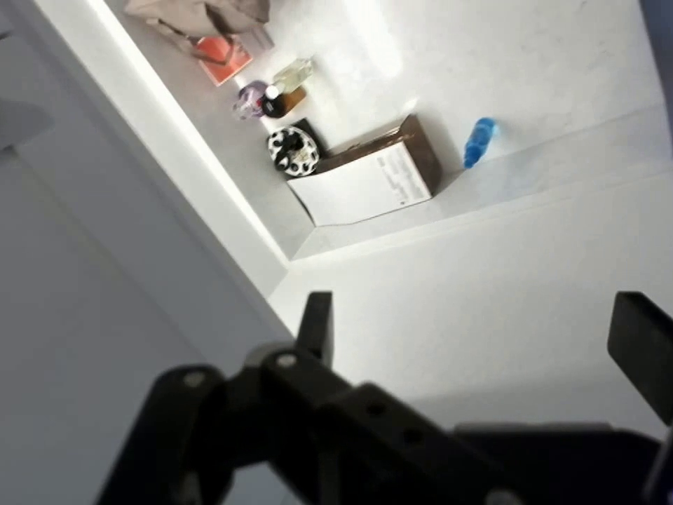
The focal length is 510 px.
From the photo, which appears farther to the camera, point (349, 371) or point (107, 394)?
point (349, 371)

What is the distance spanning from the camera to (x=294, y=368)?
11.4cm

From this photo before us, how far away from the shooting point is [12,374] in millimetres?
360

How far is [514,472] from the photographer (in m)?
0.08

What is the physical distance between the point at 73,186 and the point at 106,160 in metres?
0.04

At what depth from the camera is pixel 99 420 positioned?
40.9 centimetres

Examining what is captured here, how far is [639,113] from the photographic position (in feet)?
2.27

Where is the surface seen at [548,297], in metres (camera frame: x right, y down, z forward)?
(0.229, 0.049, 0.540)

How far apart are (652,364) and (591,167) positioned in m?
0.61

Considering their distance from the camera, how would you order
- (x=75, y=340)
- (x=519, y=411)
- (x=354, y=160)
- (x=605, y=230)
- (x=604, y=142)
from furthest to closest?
(x=354, y=160), (x=604, y=142), (x=605, y=230), (x=519, y=411), (x=75, y=340)

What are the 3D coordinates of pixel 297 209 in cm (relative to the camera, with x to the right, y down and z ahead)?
(-7.6, -8.5, 102.6)

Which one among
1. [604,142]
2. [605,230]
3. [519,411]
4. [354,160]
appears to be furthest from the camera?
[354,160]

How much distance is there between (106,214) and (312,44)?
552 mm

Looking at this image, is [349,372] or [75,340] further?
[349,372]

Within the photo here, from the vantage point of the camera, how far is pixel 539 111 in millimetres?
752

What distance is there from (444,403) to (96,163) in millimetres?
370

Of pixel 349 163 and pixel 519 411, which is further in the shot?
pixel 349 163

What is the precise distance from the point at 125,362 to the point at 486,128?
607 millimetres

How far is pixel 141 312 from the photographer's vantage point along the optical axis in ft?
1.37

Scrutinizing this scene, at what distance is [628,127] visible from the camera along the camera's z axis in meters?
0.69

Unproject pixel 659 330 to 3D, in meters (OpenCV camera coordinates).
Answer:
(0.083, 0.020, 0.127)

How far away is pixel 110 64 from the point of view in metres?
0.79

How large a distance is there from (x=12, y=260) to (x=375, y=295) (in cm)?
47.6
